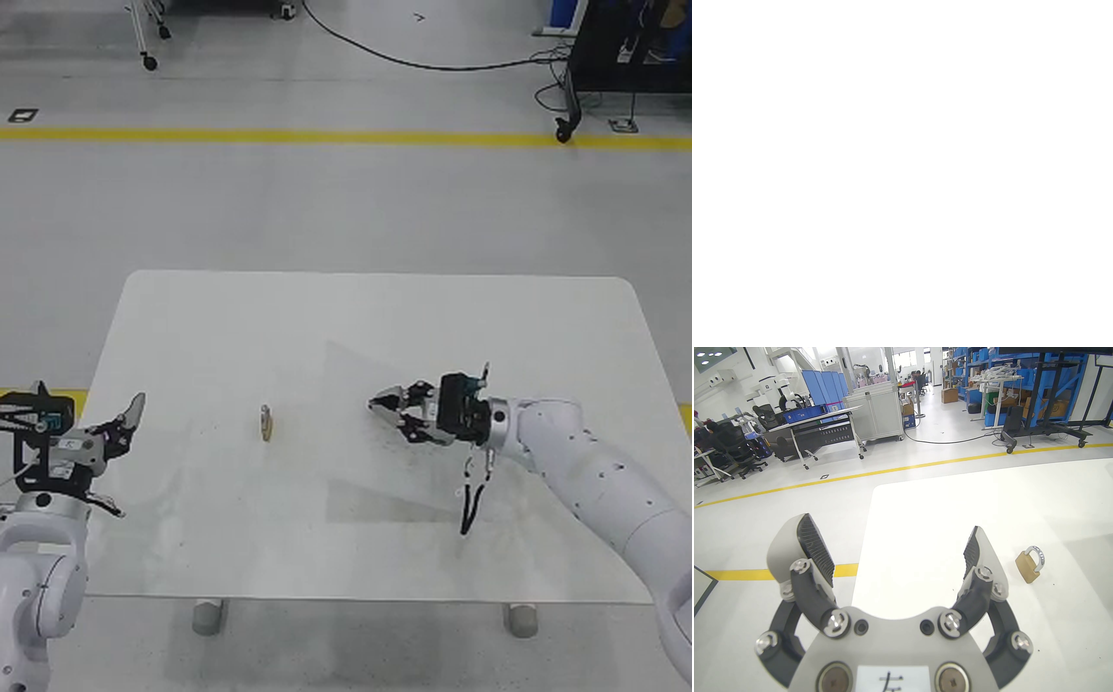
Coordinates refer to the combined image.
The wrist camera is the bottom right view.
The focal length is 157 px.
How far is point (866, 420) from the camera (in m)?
2.87
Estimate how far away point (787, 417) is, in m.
2.26
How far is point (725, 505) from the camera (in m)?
2.35
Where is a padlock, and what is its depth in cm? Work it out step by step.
Location: (1028, 564)
Endpoints: (1023, 551), (1039, 575)
Size in the image = sqrt((1039 - 1023)^2 + (575 - 551)^2) = 29 px
Real size: about 4.3 cm
Distance = focal length * real size / size in the image = 157 * 4.3 / 29 = 23.3 cm
